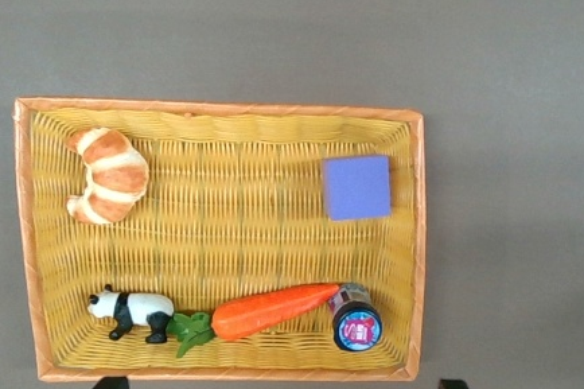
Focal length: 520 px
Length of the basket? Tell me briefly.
Roughly 15.6 inches at its longest.
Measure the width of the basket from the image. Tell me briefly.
The basket: about 10.9 inches.
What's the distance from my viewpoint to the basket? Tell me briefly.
The depth is 22.8 inches.
